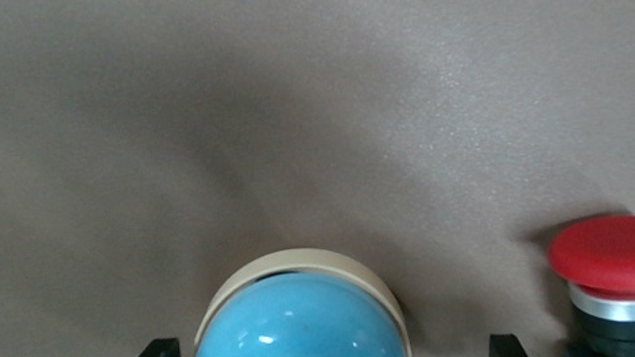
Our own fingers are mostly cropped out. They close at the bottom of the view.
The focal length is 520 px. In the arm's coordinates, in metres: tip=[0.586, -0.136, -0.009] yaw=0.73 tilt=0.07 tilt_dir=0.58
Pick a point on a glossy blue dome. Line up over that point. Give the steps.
Glossy blue dome: pixel (299, 332)
Spot straight below the gripper: (335, 345)
Offset right in the image ≈ -0.010 m
Offset up in the image ≈ 0.021 m
Image right, in the arm's axes = (cos(yaw), sin(yaw)) = (cos(0.73), sin(0.73)) = (0.745, 0.667)
Image up, in the arm's axes = (-sin(yaw), cos(yaw)) = (-0.667, 0.745)
Move = offset right × image right + offset up × image up = -0.010 × (0.745, 0.667) + 0.021 × (-0.667, 0.745) = (-0.021, 0.009) m
Goal = tip + move = (0.586, -0.136) + (-0.021, 0.009) = (0.565, -0.127) m
Distance to move = √((-0.021)² + 0.009²) = 0.023 m
Lined up already (within 0.02 m)? 0.023 ≥ 0.02, so no
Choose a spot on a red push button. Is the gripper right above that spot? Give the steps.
Red push button: pixel (631, 255)
Spot straight below the gripper: (335, 345)
Offset right in the image ≈ 0.077 m
Offset up in the image ≈ 0.036 m
Image right, in the arm's axes = (cos(yaw), sin(yaw)) = (cos(0.73), sin(0.73)) = (0.745, 0.667)
Image up, in the arm's axes = (-sin(yaw), cos(yaw)) = (-0.667, 0.745)
Move = offset right × image right + offset up × image up = 0.077 × (0.745, 0.667) + 0.036 × (-0.667, 0.745) = (0.033, 0.078) m
Goal = tip + move = (0.586, -0.136) + (0.033, 0.078) = (0.619, -0.058) m
Distance to move = √(0.033² + 0.078²) = 0.085 m
Lined up (within 0.02 m)? 0.085 ≥ 0.02, so no
